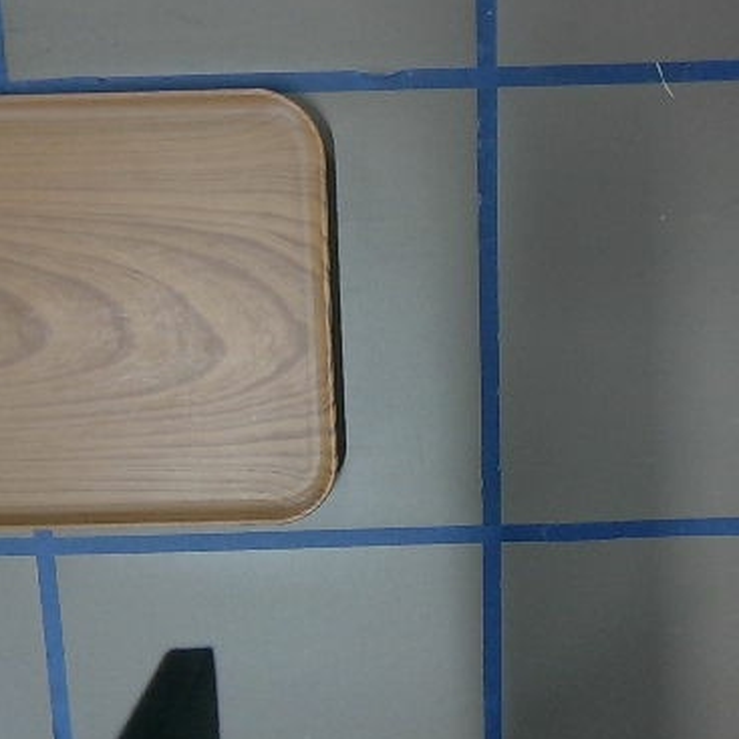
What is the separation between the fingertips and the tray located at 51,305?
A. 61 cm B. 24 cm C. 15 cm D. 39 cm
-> D.
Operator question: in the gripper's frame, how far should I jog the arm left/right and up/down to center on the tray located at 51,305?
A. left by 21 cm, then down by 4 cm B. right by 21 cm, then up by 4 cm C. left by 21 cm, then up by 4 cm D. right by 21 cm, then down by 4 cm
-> C.
